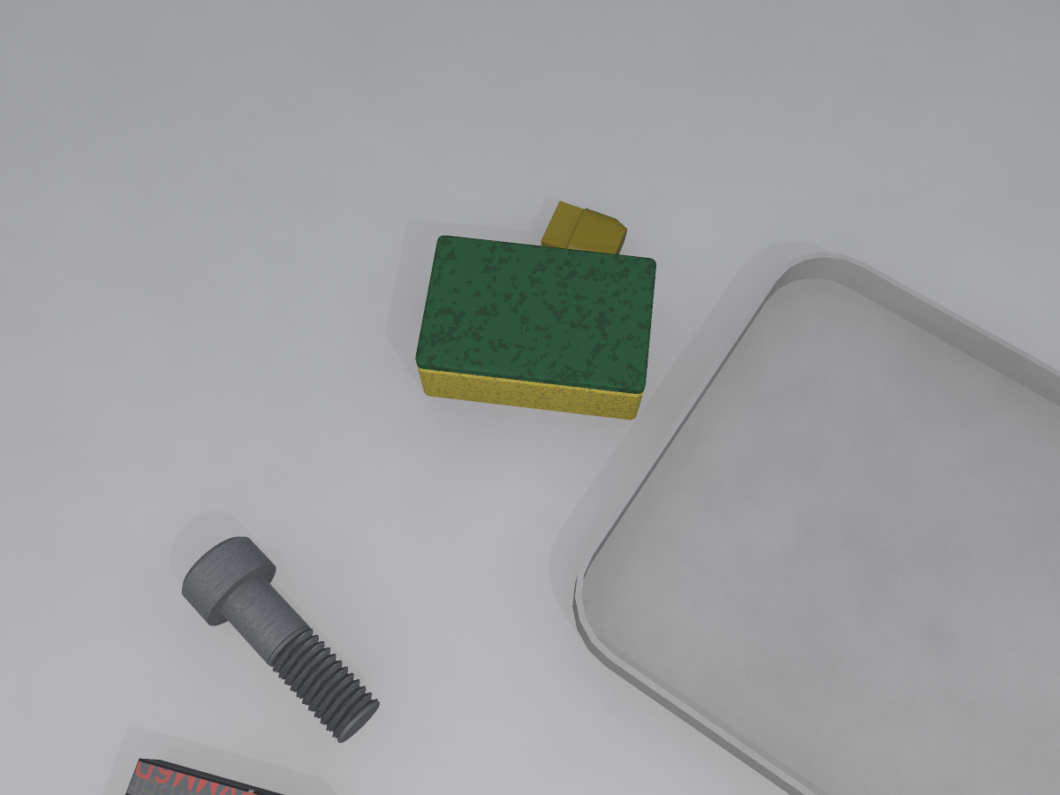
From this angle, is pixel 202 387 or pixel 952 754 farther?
pixel 202 387

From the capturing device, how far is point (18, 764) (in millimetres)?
351

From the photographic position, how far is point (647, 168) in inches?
17.56

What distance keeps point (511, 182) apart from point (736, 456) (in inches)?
6.36

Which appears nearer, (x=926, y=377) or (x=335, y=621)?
(x=335, y=621)

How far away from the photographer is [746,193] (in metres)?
0.441

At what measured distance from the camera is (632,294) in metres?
0.382

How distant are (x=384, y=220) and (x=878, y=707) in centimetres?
28.5

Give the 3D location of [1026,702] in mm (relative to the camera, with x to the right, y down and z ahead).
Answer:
(183, 112, 356)

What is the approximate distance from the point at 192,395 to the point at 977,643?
32.6 centimetres

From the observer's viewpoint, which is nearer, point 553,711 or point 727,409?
point 553,711

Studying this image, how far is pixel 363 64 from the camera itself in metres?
0.468

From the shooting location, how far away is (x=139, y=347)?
1.352 feet

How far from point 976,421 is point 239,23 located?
38.8 cm

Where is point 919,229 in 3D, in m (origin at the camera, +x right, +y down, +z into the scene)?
(0.175, -0.076, 0.434)

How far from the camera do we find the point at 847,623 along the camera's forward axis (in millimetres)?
367

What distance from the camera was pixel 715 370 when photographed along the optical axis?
15.18 inches
